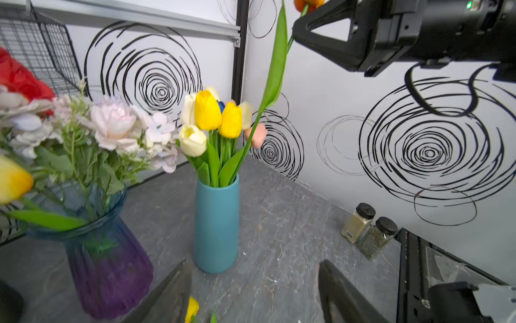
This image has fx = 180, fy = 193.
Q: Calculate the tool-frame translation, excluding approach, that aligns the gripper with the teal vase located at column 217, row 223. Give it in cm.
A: left: 6.8 cm and down: 14.3 cm
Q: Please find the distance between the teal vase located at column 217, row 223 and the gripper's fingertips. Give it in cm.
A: 23.6 cm
